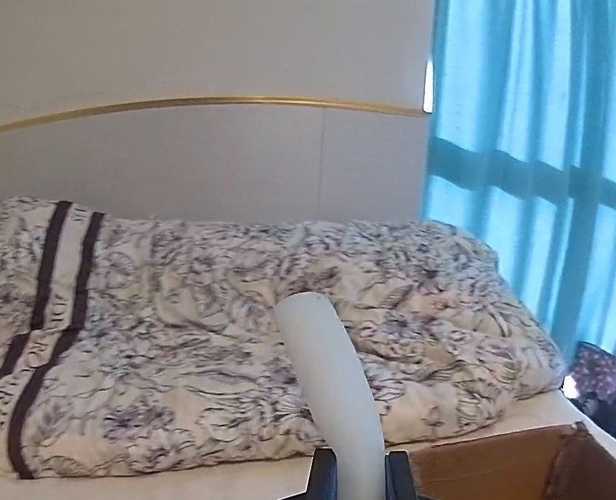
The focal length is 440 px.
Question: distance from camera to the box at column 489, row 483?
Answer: About 40.0 cm.

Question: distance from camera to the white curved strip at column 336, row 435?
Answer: About 11.7 cm.

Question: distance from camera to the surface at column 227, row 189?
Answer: About 130.7 cm.

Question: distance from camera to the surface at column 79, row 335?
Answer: About 78.4 cm.

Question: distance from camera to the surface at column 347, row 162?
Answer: About 134.6 cm.

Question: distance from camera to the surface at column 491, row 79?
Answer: About 140.3 cm.

